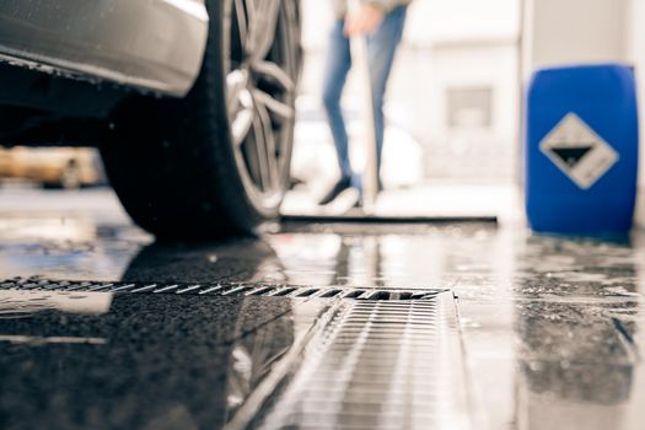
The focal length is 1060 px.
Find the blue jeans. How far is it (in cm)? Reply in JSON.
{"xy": [377, 82], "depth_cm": 361.7}
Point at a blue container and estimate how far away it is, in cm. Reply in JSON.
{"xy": [581, 150], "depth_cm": 309.9}
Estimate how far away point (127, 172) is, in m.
2.61
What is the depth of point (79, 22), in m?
2.00
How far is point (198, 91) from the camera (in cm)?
249.6
